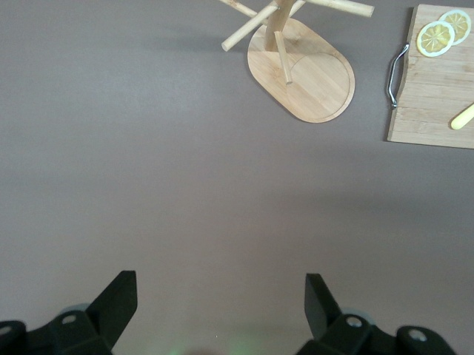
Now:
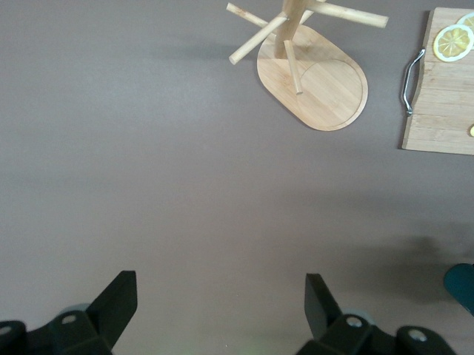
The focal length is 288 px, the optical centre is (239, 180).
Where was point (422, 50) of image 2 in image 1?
[406, 45]
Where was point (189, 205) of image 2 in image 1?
[180, 196]
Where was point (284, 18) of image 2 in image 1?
[275, 7]
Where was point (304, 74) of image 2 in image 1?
[293, 67]
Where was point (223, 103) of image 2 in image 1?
[214, 94]
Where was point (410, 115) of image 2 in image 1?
[395, 107]
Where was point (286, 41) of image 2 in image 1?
[276, 32]
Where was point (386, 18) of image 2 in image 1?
[372, 8]
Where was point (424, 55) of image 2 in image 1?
[408, 50]
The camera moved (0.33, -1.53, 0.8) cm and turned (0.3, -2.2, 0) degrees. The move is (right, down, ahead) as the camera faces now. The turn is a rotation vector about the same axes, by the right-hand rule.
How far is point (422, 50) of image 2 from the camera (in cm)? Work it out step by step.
Match in image 1: (406, 45)
Lens distortion: small
Without the rotation = (406, 45) rotated by (-0.3, 2.2, 0) degrees = (421, 44)
Disparity in y = 44 - 50 = -6 px, too small to triangulate
Depth ~ 49.7 cm
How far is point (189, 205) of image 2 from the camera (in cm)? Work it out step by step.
Match in image 1: (180, 196)
Lens distortion: small
Without the rotation = (180, 196) rotated by (-0.3, 2.2, 0) degrees = (191, 197)
Disparity in y = 197 - 205 = -8 px, too small to triangulate
Depth ~ 60.0 cm
